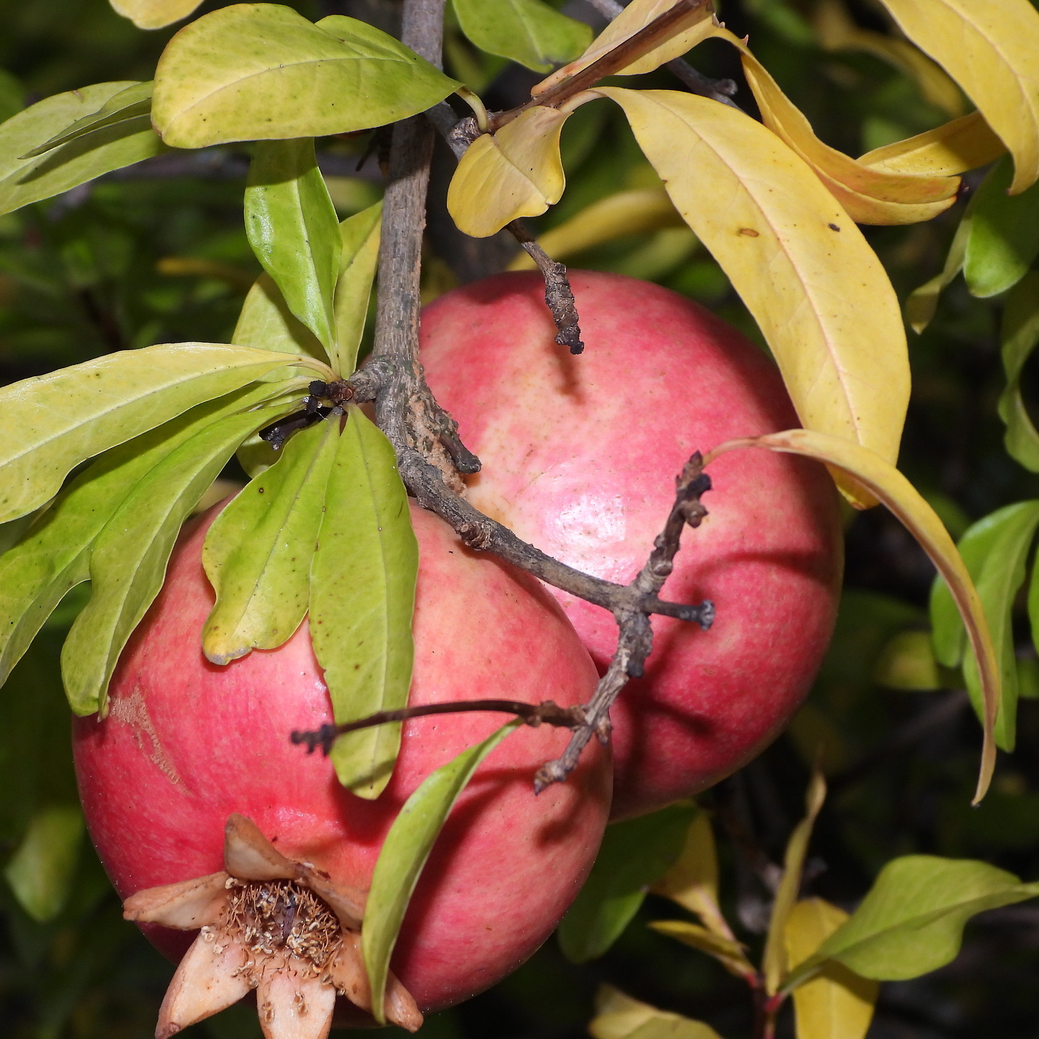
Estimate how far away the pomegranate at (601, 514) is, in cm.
92.3
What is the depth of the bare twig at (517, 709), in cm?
88.5
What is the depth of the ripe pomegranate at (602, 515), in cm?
92.3
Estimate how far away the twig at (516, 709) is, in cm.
88.5
